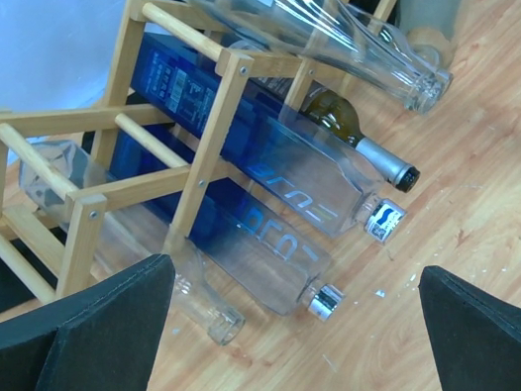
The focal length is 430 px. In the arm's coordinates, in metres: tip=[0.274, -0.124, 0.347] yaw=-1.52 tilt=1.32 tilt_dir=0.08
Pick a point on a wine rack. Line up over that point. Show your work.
Wine rack: pixel (4, 223)
Where the gripper would land: (333, 368)
Gap right in the picture ≈ -0.280 m
Gap up in the picture ≈ 0.100 m
Picture right, in the arm's axes = (cos(yaw), sin(yaw)) = (cos(-1.52), sin(-1.52)) = (0.051, -0.999)
Picture up, in the arm's axes = (-sin(yaw), cos(yaw)) = (0.999, 0.051)
Move = gap right × picture right + gap up × picture up = -0.280 × (0.051, -0.999) + 0.100 × (0.999, 0.051) = (0.086, 0.285) m
New position = tip + move = (0.274, -0.124) + (0.086, 0.285) = (0.360, 0.161) m
Length of the move = √(0.086² + 0.285²) = 0.298 m
Lined up before moving (within 0.02 m)? 0.298 ≥ 0.02, so no
